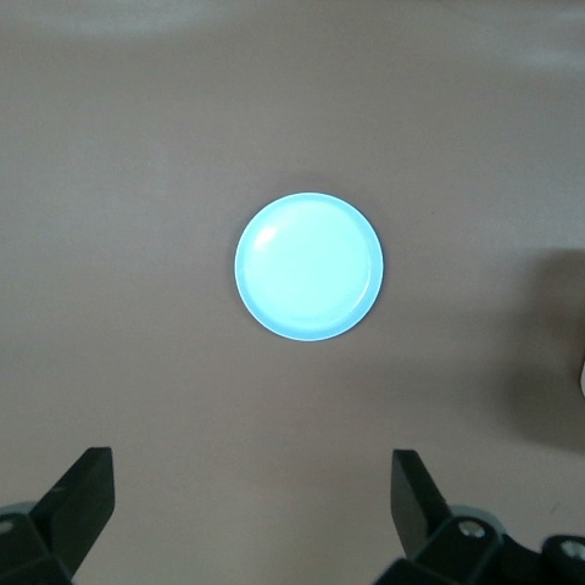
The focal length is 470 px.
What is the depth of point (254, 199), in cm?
60.8
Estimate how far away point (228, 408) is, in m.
0.633
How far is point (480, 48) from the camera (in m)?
0.577
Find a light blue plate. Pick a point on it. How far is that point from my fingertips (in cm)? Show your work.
Where the fingertips would meet: pixel (252, 476), depth ~ 16.4 cm
Light blue plate: pixel (308, 258), depth ~ 60.2 cm
Ahead = object depth - fingertip depth = 60.2 - 16.4 = 43.8 cm
Right of the fingertips ~ 4.5 cm
Down from the fingertips ~ -11.2 cm
Total distance = sqrt(ahead**2 + right**2 + down**2) = sqrt(43.8**2 + 4.5**2 + (-11.2)**2) = 45.4 cm
